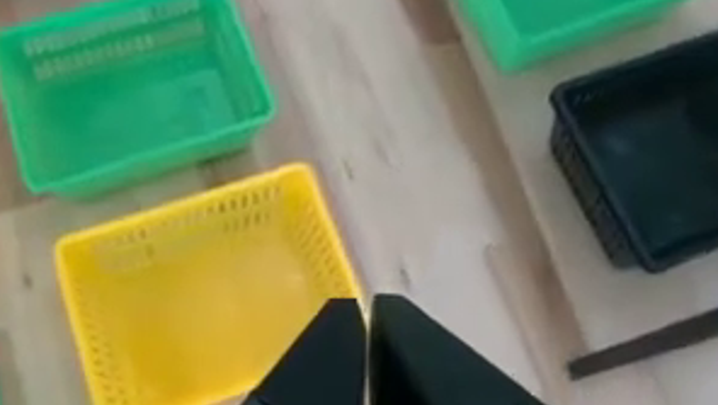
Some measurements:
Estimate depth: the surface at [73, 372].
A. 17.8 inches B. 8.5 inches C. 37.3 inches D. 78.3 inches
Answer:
A. 17.8 inches
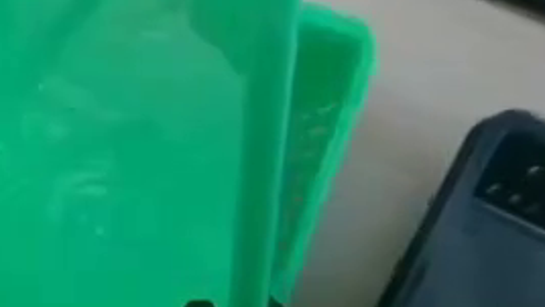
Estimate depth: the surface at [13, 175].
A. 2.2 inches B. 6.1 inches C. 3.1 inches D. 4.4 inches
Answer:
B. 6.1 inches
